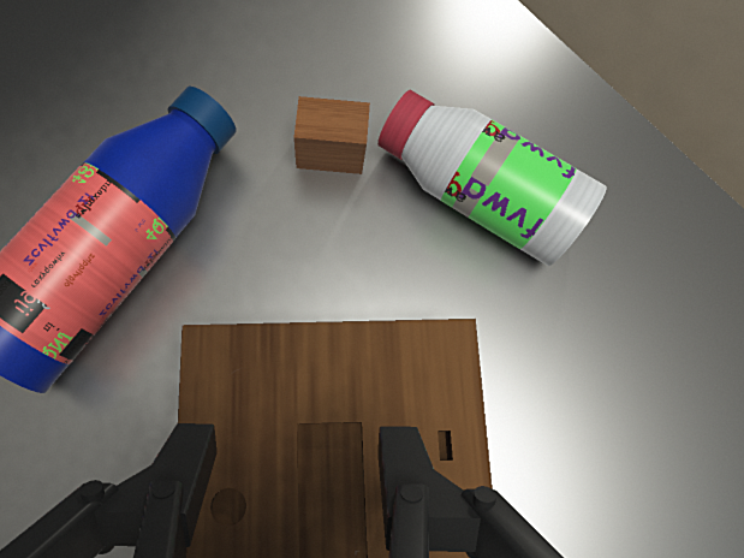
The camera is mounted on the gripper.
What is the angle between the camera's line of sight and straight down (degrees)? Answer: 18°
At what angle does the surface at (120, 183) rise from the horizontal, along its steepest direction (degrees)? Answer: 11°
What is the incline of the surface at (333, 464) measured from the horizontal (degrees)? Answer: 0°
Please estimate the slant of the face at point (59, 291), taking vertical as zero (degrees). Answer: 56°
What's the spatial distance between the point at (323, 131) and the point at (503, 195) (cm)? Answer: 8.6 cm
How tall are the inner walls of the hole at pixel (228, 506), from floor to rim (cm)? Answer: 0.4 cm
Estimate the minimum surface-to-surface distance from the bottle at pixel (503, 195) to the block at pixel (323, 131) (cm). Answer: 0.6 cm
